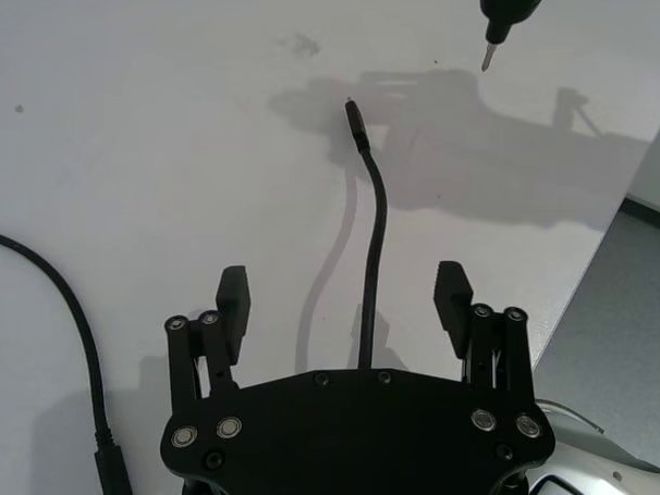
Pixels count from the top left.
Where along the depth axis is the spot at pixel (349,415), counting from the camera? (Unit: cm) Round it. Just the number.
10

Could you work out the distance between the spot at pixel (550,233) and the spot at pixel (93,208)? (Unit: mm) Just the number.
247

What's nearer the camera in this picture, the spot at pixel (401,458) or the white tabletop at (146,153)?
spot at pixel (401,458)

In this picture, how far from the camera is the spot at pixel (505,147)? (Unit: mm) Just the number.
241

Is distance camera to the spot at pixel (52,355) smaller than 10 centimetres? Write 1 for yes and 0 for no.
0

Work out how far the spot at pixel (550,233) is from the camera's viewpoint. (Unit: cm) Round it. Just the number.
22

